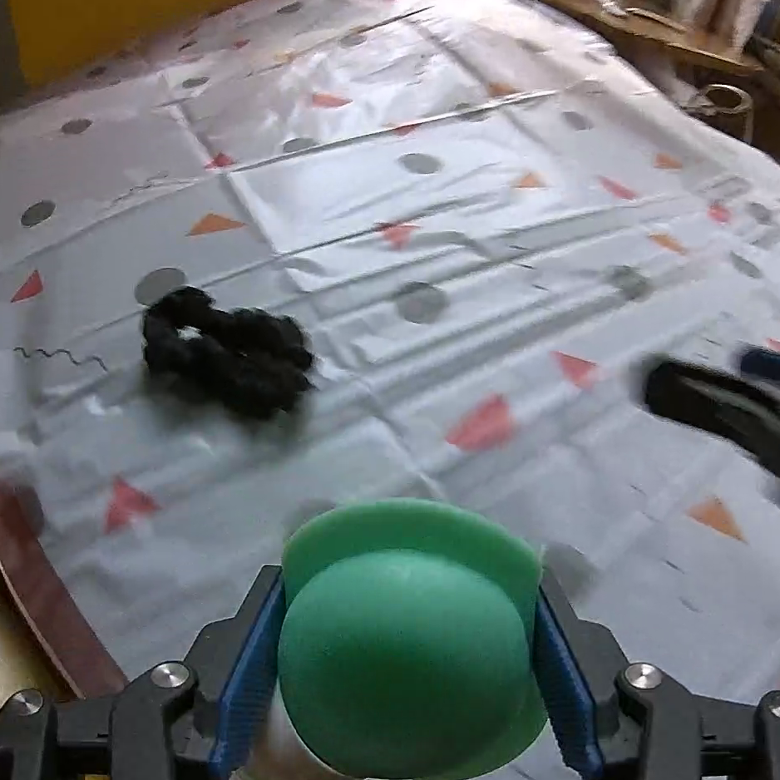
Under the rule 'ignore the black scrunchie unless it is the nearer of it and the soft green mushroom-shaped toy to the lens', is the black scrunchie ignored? yes
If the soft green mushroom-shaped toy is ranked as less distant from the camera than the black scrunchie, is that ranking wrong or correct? correct
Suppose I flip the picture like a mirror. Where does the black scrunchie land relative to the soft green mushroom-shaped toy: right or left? right
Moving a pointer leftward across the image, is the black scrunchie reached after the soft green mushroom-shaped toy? yes
